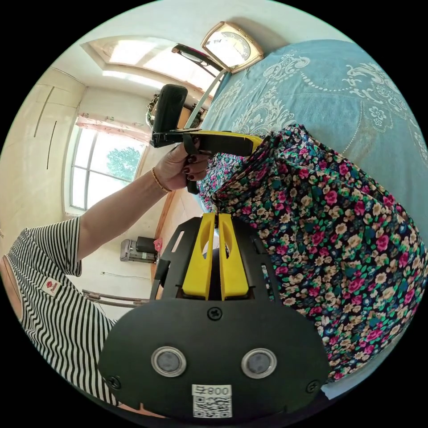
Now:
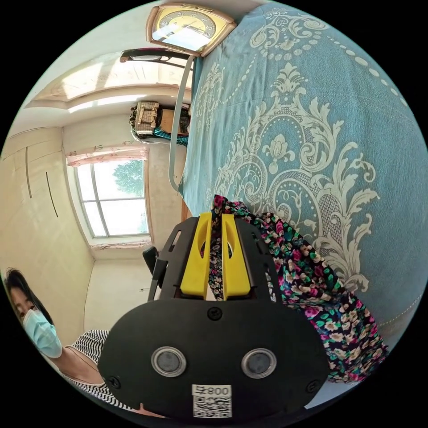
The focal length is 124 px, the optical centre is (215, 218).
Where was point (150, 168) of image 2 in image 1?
[149, 155]
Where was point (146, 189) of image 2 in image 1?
[138, 173]
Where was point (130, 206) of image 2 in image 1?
[116, 186]
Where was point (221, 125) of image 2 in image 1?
[229, 115]
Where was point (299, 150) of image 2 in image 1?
[265, 118]
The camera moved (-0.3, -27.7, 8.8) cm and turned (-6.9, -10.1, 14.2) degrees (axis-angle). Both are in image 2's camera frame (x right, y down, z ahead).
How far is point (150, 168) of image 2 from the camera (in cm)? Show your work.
In image 1: (149, 155)
Lens distortion: too large to triangulate
Depth by eye ≈ 260.1 cm
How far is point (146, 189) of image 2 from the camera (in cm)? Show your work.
In image 1: (138, 173)
Lens distortion: too large to triangulate
Depth by eye ≈ 287.4 cm
